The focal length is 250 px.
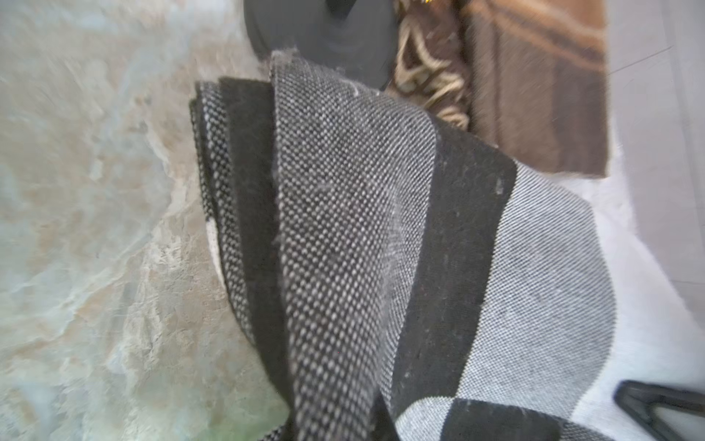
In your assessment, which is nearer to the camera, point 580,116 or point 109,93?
point 109,93

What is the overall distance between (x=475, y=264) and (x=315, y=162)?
107 millimetres

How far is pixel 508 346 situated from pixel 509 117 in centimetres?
17.6

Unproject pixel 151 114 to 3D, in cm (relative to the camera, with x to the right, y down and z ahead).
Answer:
(-11.1, -6.0, 14.0)

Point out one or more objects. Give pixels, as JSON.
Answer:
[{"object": "scarf", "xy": [343, 229]}]

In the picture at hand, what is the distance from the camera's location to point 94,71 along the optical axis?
0.429 ft

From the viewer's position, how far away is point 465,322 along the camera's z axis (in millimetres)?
132

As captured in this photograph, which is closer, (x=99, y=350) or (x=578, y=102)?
(x=99, y=350)

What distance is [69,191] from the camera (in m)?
0.127

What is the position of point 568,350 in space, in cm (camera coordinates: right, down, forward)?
(14.2, 7.4, 15.6)

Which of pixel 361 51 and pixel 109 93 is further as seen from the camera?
pixel 361 51

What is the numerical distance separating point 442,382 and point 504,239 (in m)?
0.081

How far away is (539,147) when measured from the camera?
23.5 cm

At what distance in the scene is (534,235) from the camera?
0.482 ft

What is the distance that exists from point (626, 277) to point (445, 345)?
0.158 meters

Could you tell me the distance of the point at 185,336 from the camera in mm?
147

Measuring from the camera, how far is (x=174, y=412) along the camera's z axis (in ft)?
0.476

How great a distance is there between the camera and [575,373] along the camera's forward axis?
0.531ft
